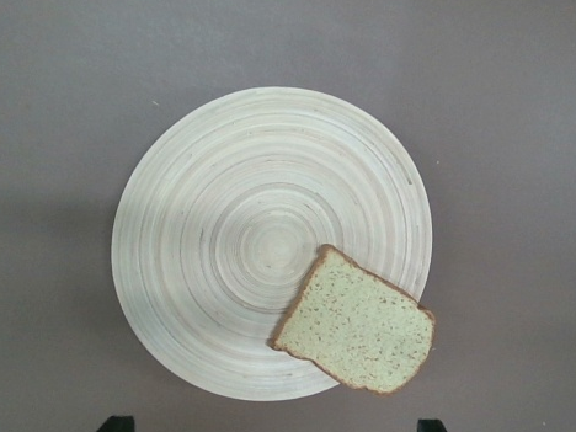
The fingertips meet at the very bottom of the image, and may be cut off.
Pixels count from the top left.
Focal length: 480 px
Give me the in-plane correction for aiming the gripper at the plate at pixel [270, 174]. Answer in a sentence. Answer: Adjust 0.03 m left and 0.11 m up.
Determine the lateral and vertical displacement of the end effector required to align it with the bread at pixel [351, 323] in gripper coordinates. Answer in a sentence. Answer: Move 0.05 m right and 0.04 m down.
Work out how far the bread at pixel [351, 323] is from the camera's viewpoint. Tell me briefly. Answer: About 0.47 m.
